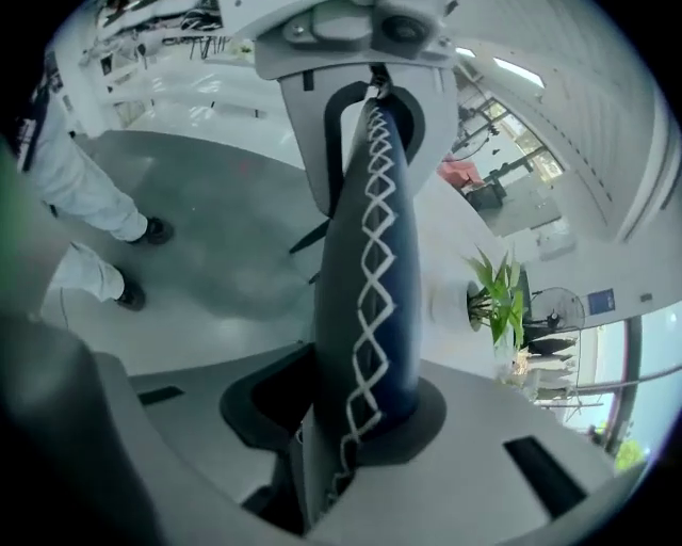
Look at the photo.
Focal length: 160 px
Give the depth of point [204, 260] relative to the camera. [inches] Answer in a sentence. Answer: Point [204, 260] lies at roughly 27.0 inches from the camera.
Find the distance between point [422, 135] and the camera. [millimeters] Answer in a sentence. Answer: Point [422, 135] lies at roughly 76 millimeters from the camera.
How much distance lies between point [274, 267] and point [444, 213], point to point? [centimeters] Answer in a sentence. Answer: The actual distance between point [274, 267] and point [444, 213] is close to 82.8 centimeters.
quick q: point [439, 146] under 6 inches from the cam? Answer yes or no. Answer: Yes
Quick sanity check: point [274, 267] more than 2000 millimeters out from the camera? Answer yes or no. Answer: No
